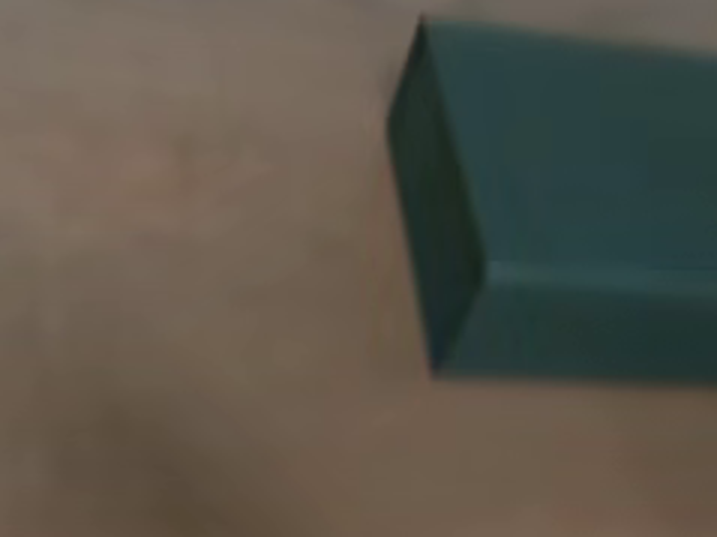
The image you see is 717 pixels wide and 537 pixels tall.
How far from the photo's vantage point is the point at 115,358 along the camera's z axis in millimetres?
438

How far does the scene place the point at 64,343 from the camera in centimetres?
43.7

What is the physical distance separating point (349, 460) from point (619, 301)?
5.54 inches

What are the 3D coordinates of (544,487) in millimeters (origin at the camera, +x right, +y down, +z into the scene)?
(86, 101, 445)

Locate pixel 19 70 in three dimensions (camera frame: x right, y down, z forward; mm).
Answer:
(-188, -110, 549)

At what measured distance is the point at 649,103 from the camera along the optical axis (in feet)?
1.709

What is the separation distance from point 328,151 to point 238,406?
7.25 inches

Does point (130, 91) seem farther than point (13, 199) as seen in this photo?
Yes

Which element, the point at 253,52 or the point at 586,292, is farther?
the point at 253,52

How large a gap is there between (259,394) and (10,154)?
0.188 metres

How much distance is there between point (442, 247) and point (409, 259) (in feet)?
0.167

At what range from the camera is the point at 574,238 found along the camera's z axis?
438 mm

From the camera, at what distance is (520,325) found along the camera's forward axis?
444mm

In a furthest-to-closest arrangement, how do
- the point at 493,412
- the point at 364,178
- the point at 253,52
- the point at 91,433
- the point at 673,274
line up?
1. the point at 253,52
2. the point at 364,178
3. the point at 493,412
4. the point at 673,274
5. the point at 91,433

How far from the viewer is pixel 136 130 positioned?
1.765 feet

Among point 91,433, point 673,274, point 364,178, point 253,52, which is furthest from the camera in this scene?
point 253,52

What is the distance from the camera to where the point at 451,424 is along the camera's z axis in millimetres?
456

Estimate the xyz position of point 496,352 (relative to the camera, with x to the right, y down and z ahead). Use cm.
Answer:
(6.5, 4.0, 45.7)

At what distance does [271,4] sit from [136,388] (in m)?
0.316

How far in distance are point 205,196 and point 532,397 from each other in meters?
0.198

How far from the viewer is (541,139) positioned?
18.87 inches

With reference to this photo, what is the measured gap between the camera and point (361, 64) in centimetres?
62.5

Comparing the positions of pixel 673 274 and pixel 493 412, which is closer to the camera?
pixel 673 274
